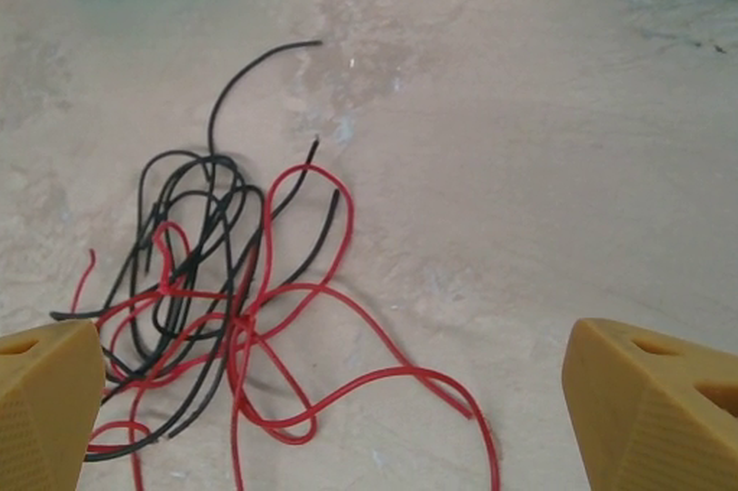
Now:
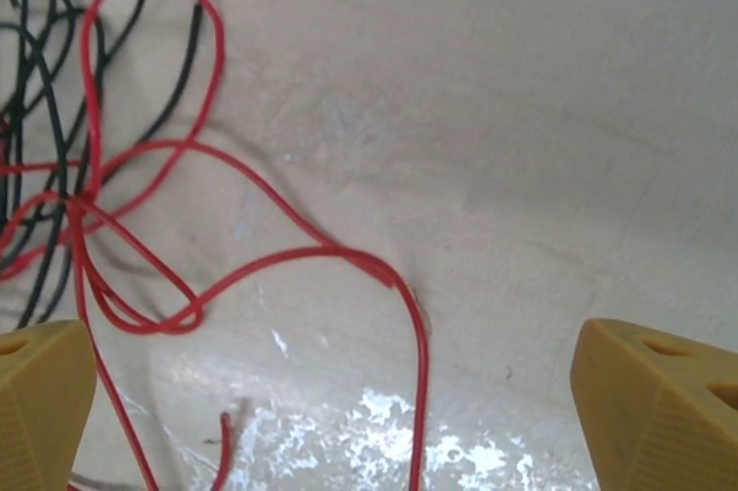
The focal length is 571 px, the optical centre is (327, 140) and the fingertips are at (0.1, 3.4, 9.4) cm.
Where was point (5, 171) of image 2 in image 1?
[181, 294]
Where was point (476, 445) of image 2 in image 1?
out of view
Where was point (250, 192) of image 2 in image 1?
[364, 331]
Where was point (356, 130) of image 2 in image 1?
[448, 290]
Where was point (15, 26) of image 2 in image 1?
[205, 193]
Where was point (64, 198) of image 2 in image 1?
[227, 317]
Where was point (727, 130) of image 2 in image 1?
[737, 312]
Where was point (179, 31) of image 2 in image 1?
[321, 208]
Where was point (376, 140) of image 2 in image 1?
[463, 299]
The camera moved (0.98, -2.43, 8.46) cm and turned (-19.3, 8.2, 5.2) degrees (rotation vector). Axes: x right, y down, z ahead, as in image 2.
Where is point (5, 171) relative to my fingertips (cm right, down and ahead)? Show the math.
Same point in image 1: (181, 294)
Lens distortion: small
Without the rotation = (181, 294) rotated by (19.3, -8.2, -5.2) degrees = (103, 117)
Disparity in x = 103 - 5 = 98 px
Pixels from centre = 103 - 327 = -224 px
Depth = (focal length * move right - pixels from centre * move ahead) / disparity = (571 * 0.98 - (-224) * 8.46) / 98 = (559.58 - (-1895.04)) / 98 = 2454.62 / 98 = 25.0 cm
Right of the camera ≈ -14.2 cm
Down from the camera ≈ 1.3 cm
From the fingertips = (right, down, depth) - fingertips = (-14.2, 1.3, 25.0) - (0.1, 3.4, 9.4) = (-14.3, -2.1, 15.6) cm
Would the fingertips close on that exact spot? no
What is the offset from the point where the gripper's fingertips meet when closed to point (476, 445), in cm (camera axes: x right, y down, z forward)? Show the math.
Same point in image 1: out of view, so can't triangulate
Estimated depth ≈ 19.0 cm
Right of the camera = (x - centre x) * depth / focal length = (476 - 327) * 19.0 / 571 = 5.0 cm
Down from the camera = (y - centre y) * depth / focal length = (445 - 140) * 19.0 / 571 = 10.1 cm
From the fingertips = (right, down, depth) - fingertips = (5.0, 10.1, 19.0) - (0.1, 3.4, 9.4) = (4.9, 6.7, 9.6) cm
Would the fingertips close on that exact spot? no
